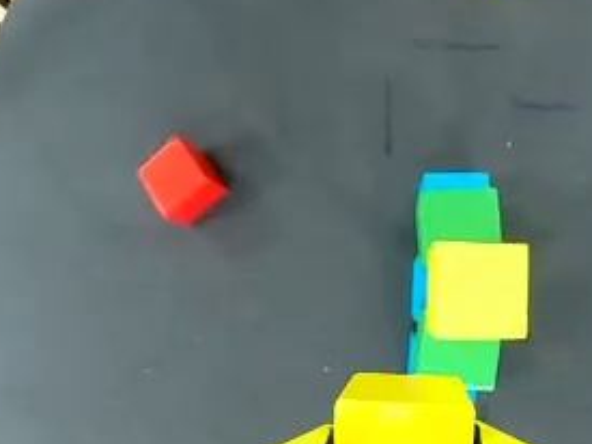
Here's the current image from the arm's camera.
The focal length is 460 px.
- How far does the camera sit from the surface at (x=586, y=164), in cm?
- 20.8 centimetres
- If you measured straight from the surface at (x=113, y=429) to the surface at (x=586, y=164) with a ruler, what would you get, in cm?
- 31.5 centimetres
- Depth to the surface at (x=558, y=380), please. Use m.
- 0.195 metres
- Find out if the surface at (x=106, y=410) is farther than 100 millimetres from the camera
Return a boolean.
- true
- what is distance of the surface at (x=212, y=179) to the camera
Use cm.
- 22.5 centimetres
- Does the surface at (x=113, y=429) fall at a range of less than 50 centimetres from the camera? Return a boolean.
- true
